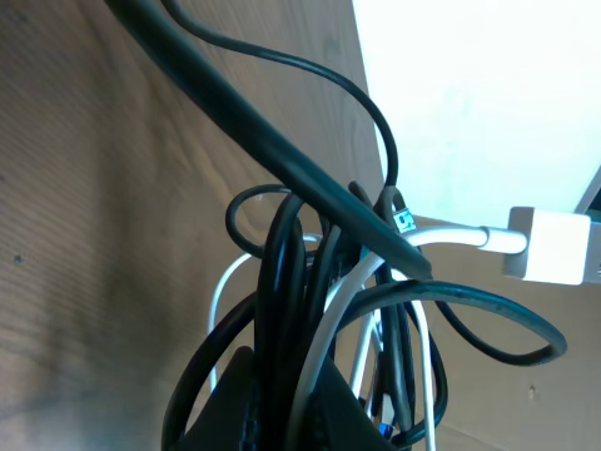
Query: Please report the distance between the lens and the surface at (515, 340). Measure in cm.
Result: About 78.6 centimeters from the camera.
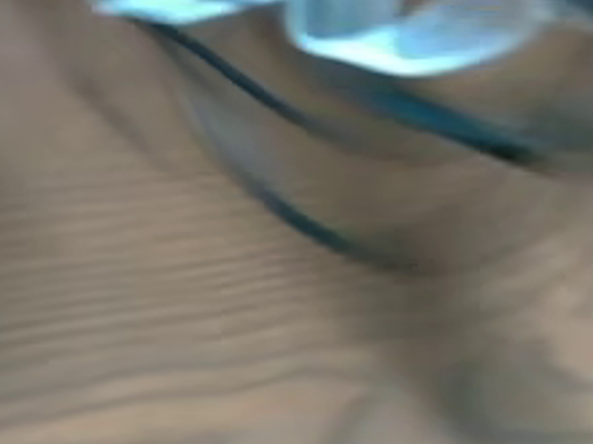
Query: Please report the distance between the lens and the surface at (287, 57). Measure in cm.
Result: About 37.0 centimeters from the camera.
